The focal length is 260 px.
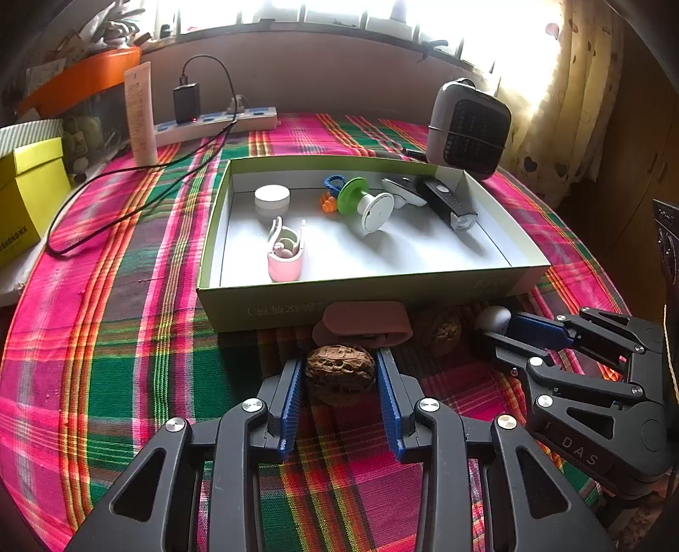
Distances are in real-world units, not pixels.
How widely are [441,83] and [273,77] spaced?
1.375 ft

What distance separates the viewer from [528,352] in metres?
0.107

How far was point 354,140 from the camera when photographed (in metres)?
0.348

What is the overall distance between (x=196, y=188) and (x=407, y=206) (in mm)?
204

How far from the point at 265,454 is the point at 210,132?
0.423 m

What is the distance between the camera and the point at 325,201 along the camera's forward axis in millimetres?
200

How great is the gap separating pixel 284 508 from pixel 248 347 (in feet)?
0.269

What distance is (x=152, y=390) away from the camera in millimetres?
102

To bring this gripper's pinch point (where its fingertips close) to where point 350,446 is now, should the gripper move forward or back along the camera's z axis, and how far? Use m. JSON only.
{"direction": "back", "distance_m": 0.028}

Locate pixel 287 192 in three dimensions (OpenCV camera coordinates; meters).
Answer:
(-0.039, -0.074, 0.187)

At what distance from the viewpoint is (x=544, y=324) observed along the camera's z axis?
0.402 ft

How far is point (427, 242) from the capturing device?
20.1 centimetres

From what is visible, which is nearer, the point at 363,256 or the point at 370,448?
the point at 370,448

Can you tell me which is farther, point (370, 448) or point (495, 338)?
point (495, 338)

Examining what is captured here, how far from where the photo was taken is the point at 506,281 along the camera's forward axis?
155 mm

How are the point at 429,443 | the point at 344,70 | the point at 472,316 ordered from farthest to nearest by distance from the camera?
1. the point at 344,70
2. the point at 472,316
3. the point at 429,443

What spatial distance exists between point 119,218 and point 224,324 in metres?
0.168

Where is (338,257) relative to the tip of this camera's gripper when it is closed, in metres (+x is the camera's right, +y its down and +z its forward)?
(-0.001, -0.055, 0.044)

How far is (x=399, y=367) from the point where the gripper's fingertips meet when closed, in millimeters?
33

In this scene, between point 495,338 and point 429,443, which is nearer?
point 429,443

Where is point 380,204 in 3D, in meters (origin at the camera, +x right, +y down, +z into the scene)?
(0.029, -0.060, 0.177)

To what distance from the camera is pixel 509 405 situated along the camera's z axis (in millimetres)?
120

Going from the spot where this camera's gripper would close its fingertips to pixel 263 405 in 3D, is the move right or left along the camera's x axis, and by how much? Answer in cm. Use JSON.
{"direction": "left", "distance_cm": 2.4}

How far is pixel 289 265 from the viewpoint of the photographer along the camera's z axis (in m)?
0.144

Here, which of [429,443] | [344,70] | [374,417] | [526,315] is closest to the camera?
[429,443]

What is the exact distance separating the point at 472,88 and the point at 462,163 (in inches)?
4.32

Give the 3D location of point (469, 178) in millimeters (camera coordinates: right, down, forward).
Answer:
(137, -117, 236)
